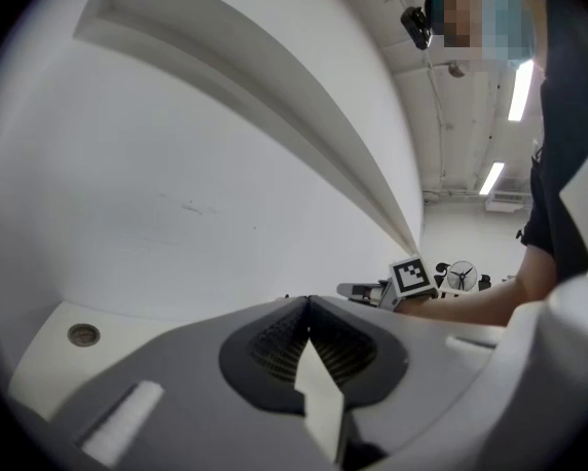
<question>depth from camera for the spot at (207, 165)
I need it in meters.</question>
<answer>0.337 m.</answer>
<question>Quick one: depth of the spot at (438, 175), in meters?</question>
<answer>Roughly 2.457 m from the viewpoint.</answer>
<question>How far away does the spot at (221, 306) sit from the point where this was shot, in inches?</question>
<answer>Roughly 15.8 in.</answer>
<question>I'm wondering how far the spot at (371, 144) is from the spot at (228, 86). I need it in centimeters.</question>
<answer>About 61.0 cm apart.</answer>
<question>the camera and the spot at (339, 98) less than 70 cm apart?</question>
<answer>Yep</answer>
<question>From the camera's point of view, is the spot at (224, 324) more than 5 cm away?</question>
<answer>Yep</answer>
